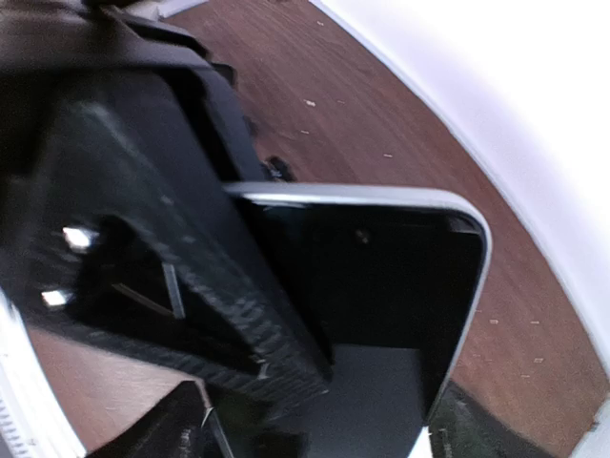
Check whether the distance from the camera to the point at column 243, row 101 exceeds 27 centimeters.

yes

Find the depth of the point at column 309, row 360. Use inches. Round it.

3 inches

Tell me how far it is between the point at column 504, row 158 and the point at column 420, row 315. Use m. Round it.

0.49 meters

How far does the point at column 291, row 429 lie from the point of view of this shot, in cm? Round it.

9 centimeters

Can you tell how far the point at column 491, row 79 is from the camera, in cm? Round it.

39 centimeters

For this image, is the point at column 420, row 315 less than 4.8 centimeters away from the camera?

no

